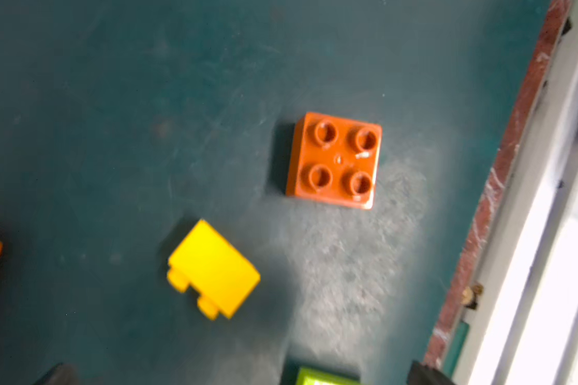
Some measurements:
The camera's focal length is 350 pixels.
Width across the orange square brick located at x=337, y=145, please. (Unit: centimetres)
3.4cm.
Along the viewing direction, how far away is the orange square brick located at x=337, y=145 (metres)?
0.135m.
